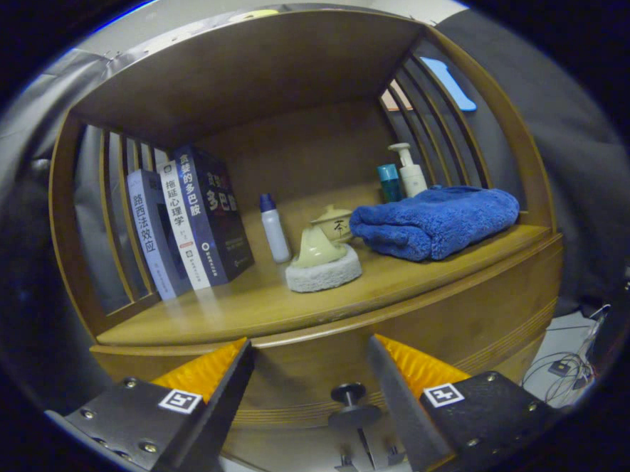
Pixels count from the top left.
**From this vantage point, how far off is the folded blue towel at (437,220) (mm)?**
I'd estimate 178 mm.

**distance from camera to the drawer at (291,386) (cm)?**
13.6 cm or so.

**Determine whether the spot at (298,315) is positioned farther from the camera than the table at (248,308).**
no

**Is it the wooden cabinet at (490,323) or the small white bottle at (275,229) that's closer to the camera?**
The wooden cabinet is nearer the lens.

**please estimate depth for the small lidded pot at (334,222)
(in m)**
Its depth is about 0.377 m.

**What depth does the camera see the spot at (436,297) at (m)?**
Looks like 0.144 m.

